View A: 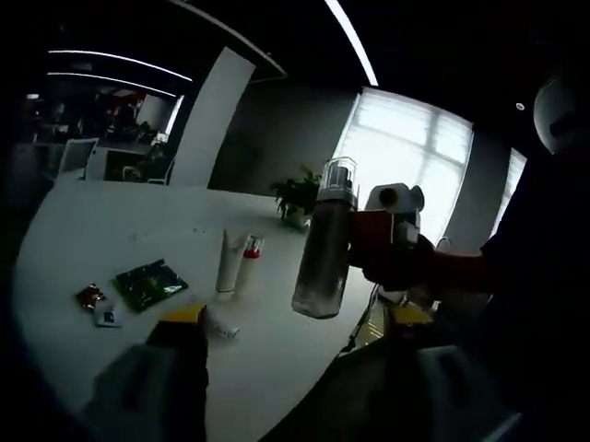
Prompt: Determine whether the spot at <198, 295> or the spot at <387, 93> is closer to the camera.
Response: the spot at <198, 295>

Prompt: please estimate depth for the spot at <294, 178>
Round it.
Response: 292 centimetres

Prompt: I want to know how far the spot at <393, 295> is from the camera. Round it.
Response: 223 centimetres

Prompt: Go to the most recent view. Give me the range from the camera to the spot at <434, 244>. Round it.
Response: 197 centimetres

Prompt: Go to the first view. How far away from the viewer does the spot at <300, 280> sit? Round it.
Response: 12 centimetres

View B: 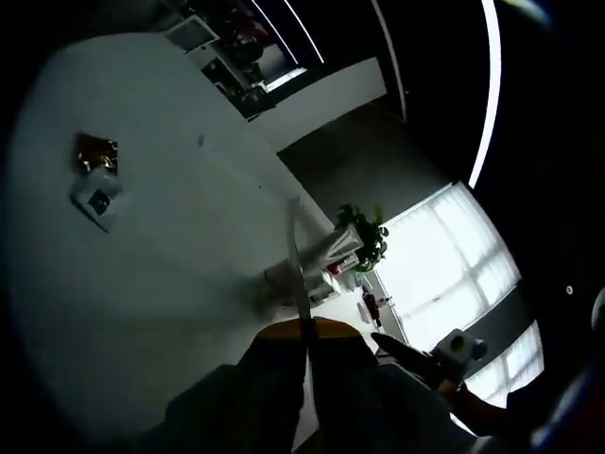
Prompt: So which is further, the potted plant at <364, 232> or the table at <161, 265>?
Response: the potted plant

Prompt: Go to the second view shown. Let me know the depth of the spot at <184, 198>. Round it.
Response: 26 centimetres

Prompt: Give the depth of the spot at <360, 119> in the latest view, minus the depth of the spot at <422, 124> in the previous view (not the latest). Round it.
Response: 147 centimetres

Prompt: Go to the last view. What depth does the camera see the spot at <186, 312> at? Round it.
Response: 17 centimetres

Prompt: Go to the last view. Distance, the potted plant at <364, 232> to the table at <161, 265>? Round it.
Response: 97 centimetres

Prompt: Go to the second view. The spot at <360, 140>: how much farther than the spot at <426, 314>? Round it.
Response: 132 centimetres

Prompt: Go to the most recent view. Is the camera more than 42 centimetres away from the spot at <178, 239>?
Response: no

